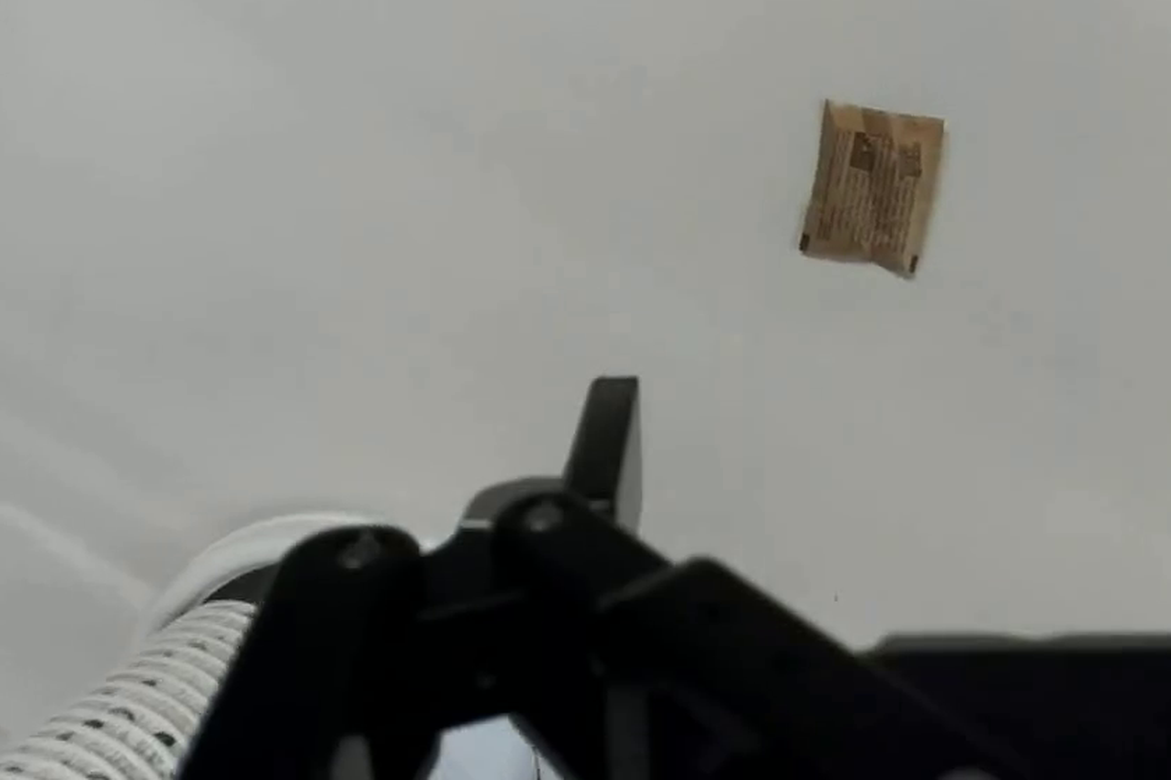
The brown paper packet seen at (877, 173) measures 1.9 inches across.
